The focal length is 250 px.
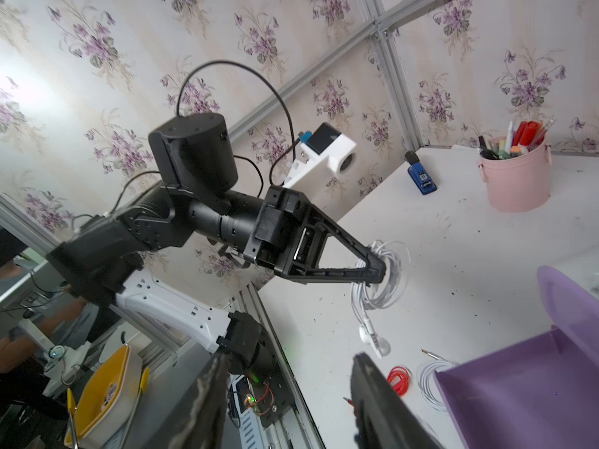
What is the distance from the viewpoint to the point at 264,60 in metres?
0.65

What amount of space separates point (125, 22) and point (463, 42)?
767 mm

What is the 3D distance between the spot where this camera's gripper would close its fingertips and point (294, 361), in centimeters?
47.5

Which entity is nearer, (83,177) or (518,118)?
(83,177)

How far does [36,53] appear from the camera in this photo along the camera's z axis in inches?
18.57

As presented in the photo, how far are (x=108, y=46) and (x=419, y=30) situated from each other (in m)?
0.75

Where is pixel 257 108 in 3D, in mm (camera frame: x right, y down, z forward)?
(-112, -285, 656)

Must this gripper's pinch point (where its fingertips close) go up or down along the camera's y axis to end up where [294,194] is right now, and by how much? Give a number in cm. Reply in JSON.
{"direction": "up", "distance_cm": 7.4}

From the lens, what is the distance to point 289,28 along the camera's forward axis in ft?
2.16

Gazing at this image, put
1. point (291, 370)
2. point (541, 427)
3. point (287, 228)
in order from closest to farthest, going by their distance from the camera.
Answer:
point (287, 228) → point (541, 427) → point (291, 370)

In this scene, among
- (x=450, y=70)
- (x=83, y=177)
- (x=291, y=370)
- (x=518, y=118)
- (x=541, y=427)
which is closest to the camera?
(x=541, y=427)

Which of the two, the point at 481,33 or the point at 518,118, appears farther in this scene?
the point at 518,118

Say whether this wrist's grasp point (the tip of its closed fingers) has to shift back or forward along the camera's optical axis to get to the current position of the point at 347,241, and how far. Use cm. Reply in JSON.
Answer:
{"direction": "forward", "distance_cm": 12.5}

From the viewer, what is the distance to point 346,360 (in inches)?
18.45

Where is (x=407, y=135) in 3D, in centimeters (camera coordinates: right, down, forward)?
(36.8, -28.5, 89.0)

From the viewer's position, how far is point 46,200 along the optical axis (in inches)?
21.34

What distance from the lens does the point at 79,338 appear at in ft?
3.56

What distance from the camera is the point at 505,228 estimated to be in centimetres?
50.1

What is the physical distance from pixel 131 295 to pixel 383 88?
856 mm

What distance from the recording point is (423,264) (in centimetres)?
53.3

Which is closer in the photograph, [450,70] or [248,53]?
[248,53]

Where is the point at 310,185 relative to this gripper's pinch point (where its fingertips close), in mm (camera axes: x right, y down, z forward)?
(15, -85, 152)

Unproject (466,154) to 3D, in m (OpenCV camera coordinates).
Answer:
(0.451, -0.178, 0.713)

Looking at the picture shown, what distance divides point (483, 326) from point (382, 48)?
722 millimetres

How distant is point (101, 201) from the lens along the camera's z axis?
1.923 feet

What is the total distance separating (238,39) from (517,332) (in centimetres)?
77.2

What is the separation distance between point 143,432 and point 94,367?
0.57 m
